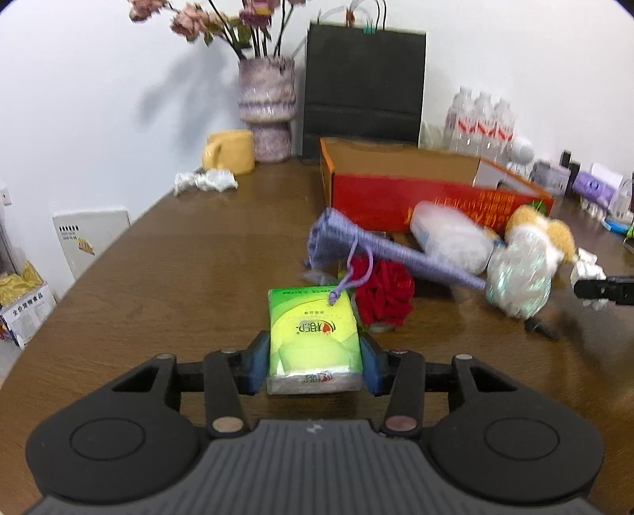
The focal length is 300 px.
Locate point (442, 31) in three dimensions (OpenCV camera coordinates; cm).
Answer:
(32.2, -59.4, 52.0)

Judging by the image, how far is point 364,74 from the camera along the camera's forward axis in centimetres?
52.1

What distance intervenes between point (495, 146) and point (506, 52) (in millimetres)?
295

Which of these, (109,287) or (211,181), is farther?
(211,181)

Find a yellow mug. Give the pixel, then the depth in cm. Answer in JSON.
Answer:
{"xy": [230, 153], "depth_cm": 51.7}

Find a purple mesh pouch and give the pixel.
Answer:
[377, 246]

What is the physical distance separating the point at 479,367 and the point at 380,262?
0.118 metres

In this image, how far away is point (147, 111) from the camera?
2.120ft

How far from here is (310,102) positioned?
55.5 centimetres

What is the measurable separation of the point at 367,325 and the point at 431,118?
2.222 ft

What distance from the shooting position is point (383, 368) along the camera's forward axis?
0.105 meters

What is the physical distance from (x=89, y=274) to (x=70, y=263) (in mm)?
1000

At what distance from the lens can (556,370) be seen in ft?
0.542

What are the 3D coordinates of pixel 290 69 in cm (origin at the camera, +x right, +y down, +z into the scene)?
(-5.3, -41.8, 53.1)

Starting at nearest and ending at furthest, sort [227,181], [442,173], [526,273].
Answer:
[526,273] < [227,181] < [442,173]

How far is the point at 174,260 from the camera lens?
28.8cm

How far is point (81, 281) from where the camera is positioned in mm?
248

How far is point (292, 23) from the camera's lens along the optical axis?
0.534m

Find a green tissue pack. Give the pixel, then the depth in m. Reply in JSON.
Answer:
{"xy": [313, 337], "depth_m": 0.147}
